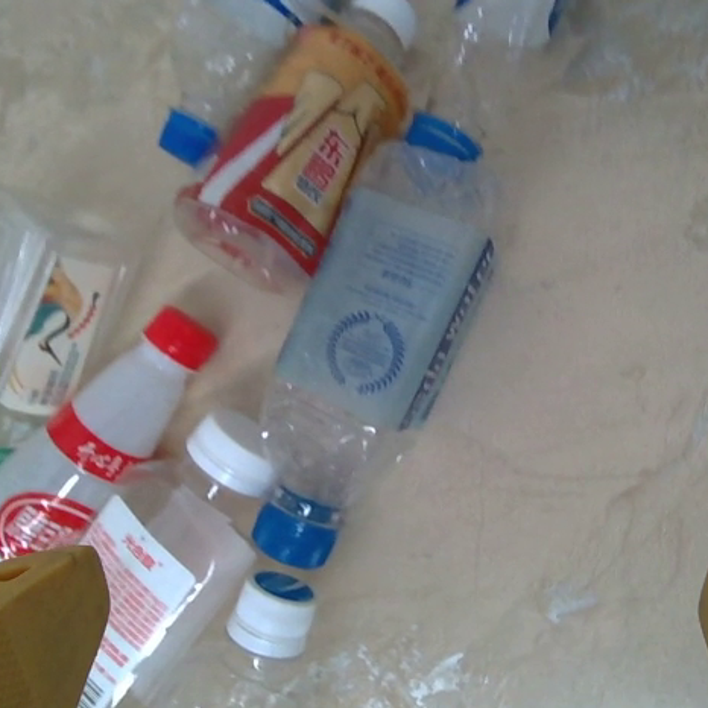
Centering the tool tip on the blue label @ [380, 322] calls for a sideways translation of 0.009 meters to the left.
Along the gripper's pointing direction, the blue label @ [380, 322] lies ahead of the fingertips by 0.122 meters.
